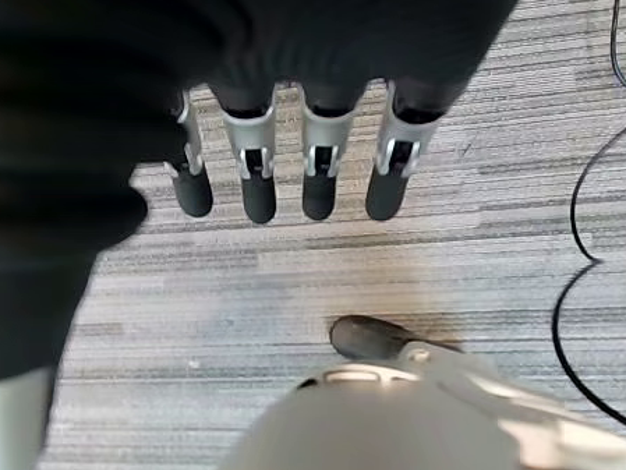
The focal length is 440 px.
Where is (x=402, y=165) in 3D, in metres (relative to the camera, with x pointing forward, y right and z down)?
(0.159, 0.030, -0.023)

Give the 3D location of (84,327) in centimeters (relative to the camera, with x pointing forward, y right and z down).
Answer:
(62.2, -34.1, 13.6)

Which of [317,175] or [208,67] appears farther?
[317,175]

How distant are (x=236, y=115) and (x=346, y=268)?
1.573ft

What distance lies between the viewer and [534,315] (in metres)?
0.590

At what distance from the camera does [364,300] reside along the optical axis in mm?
601

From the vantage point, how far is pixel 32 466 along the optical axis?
0.251ft

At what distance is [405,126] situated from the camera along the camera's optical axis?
12.8 centimetres

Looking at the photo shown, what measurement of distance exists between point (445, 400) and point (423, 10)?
0.585 feet

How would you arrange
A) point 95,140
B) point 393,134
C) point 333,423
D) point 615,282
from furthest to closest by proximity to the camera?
point 615,282 > point 333,423 > point 393,134 > point 95,140

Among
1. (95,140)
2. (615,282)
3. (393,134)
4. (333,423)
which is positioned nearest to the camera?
(95,140)

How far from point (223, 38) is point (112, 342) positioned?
64.2 centimetres

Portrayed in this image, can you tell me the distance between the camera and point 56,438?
0.607 meters

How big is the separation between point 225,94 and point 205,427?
59.5 centimetres

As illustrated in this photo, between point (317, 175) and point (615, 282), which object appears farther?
point (615, 282)

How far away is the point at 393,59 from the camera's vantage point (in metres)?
0.086

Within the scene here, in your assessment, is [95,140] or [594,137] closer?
[95,140]

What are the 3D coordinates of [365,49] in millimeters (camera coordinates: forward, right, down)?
(86, 9, -33)

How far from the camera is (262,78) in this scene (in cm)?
8.9

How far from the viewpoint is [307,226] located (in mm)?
612

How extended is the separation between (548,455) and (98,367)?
1.967 ft

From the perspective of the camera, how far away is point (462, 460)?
14.9 centimetres

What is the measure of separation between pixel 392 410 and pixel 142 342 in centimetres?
52.2
